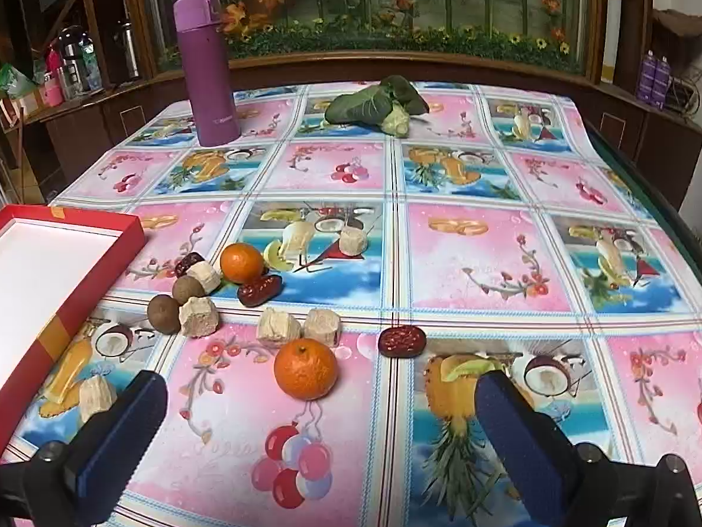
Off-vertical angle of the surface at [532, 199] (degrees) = 90
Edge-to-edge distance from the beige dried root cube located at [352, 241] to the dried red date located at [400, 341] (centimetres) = 8.4
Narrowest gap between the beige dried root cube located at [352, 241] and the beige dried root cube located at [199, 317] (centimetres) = 10.4
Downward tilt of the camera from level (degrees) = 41
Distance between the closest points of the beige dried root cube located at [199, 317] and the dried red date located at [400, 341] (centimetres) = 10.0
